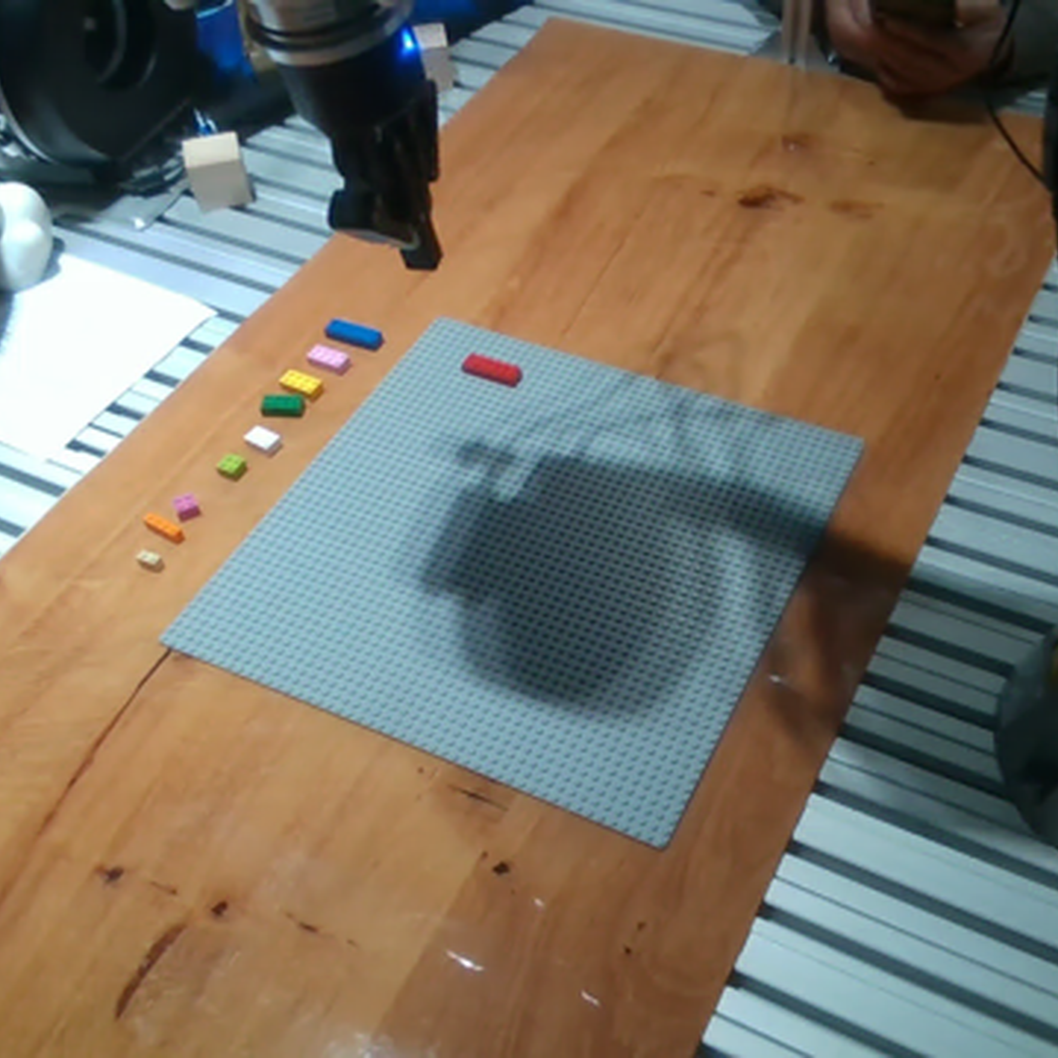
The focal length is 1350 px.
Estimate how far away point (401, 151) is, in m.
0.760
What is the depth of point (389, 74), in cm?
70.9
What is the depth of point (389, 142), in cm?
75.4
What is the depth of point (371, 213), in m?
0.749
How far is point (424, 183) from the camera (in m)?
0.812
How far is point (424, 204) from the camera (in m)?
0.827
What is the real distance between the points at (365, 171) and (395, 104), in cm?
4.2
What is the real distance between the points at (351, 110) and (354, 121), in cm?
0.7
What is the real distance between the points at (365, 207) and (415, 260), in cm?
8.5
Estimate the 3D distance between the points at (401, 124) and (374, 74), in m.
0.069
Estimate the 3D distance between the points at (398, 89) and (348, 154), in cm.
4.7
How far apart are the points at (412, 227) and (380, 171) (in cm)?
5.2
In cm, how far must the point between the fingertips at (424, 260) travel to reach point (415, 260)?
2.6
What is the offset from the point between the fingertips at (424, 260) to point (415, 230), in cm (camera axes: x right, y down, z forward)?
0.0, -0.9, -4.4
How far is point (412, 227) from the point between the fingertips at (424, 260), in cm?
4.9
